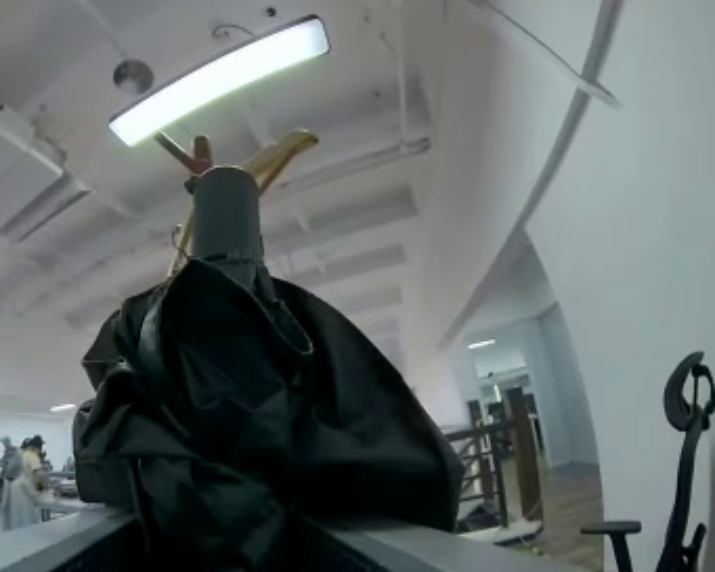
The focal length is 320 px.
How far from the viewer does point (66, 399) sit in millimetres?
2818

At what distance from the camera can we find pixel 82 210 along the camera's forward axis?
6.961ft

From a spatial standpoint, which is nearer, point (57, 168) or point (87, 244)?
point (57, 168)

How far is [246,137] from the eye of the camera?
95.56 inches

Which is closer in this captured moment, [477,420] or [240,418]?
[240,418]

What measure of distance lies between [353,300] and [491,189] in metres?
3.11

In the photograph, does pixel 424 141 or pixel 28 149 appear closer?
pixel 28 149

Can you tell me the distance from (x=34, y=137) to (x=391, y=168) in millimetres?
3075

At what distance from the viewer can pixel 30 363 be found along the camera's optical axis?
2569 mm

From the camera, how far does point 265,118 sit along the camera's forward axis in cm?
237.0

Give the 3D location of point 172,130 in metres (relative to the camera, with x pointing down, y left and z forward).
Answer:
(-1.244, 1.274, 2.059)

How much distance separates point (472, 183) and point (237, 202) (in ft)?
9.04

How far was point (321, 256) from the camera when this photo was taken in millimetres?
4304

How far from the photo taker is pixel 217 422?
0.08 metres

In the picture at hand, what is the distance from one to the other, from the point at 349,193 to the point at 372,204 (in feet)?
1.30

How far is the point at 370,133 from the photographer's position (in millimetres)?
2843

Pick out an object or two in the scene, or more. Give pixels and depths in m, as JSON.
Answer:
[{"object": "umbrella", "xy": [235, 422], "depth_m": 0.084}]

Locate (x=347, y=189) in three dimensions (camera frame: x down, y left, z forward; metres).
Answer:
(-1.026, 0.082, 3.496)
